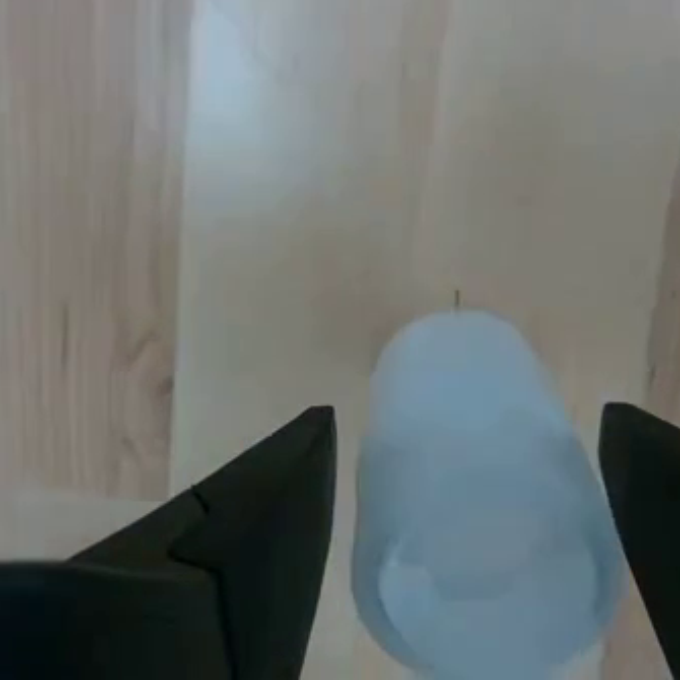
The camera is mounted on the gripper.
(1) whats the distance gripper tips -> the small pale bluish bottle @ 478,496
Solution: about 0.024 metres
